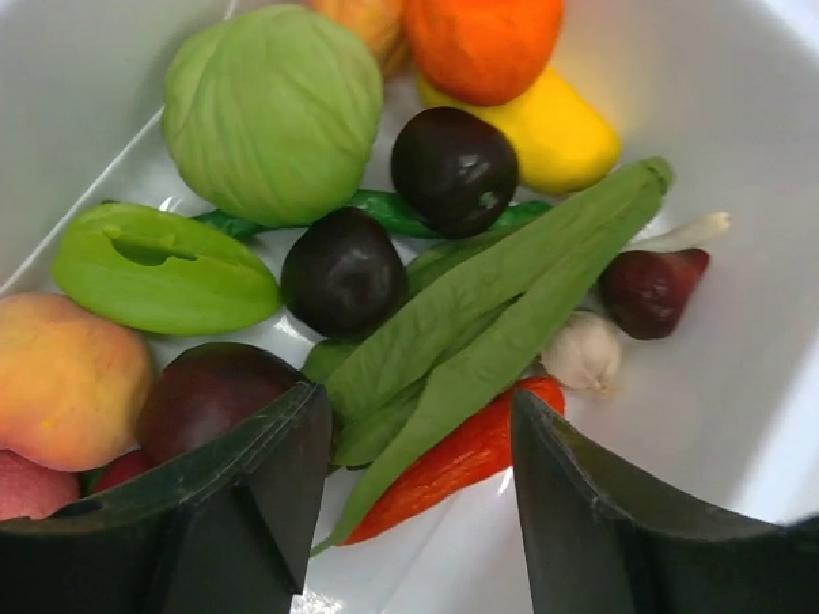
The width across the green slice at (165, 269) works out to 6 cm.
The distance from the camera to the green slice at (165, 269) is 26 cm.
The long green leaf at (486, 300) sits 29 cm from the camera.
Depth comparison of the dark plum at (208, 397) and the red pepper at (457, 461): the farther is the red pepper.
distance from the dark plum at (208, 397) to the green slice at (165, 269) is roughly 6 cm
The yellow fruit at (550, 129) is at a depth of 31 cm.
